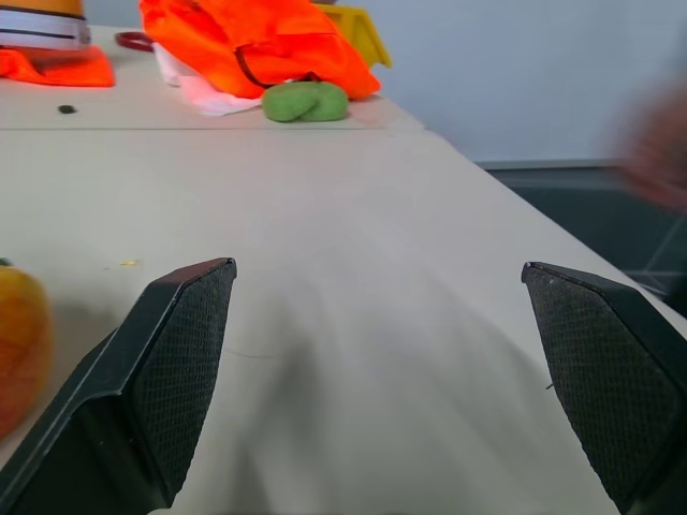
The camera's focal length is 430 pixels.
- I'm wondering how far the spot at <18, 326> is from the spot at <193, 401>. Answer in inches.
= 2.7
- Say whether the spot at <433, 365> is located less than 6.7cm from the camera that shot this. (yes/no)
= No
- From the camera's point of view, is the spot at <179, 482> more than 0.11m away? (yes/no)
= No
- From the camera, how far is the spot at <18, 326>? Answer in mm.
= 110
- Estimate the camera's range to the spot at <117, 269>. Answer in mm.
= 179
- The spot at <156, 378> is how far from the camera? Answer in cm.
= 6.3
